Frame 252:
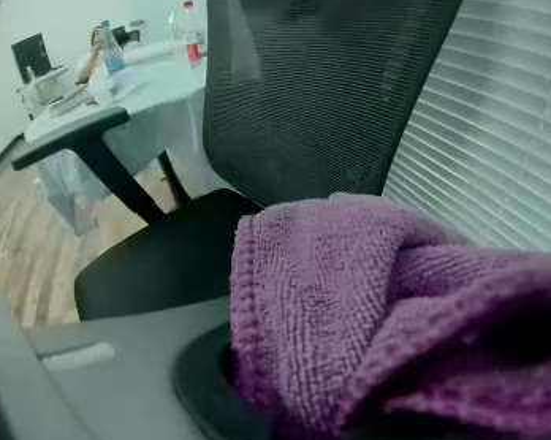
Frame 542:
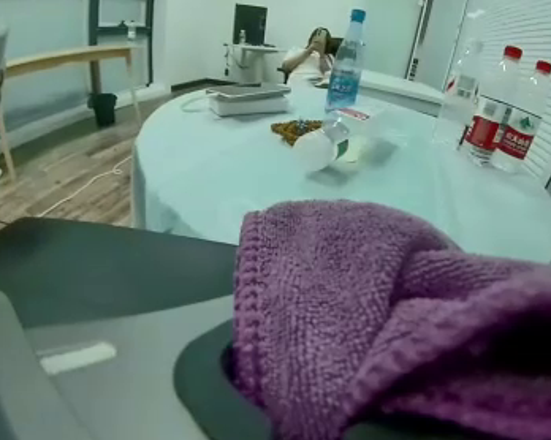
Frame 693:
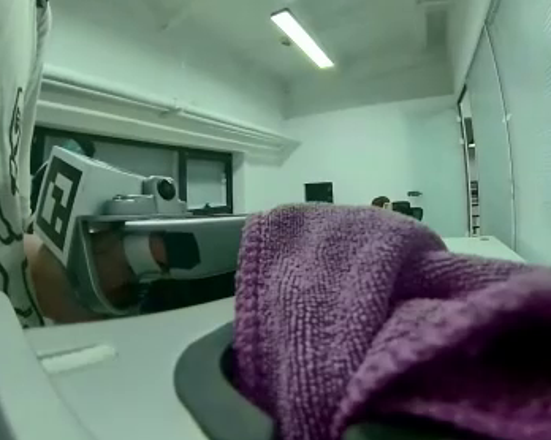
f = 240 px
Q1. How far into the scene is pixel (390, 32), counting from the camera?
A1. approx. 2485 mm

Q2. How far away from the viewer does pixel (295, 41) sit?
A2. approx. 2132 mm

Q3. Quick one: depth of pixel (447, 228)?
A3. approx. 2992 mm

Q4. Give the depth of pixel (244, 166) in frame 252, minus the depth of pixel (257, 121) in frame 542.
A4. 100 mm

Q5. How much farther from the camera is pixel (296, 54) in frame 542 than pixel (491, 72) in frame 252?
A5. 1699 mm

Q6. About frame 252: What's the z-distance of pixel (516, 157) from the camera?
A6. approx. 194 mm

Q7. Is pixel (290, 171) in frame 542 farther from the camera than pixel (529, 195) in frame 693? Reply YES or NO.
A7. NO

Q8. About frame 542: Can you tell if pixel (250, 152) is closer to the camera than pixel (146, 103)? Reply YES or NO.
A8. YES

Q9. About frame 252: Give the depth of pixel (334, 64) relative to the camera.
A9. approx. 258 mm

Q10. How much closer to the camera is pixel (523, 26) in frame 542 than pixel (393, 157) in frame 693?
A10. 2975 mm

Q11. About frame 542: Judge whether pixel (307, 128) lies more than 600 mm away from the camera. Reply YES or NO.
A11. NO

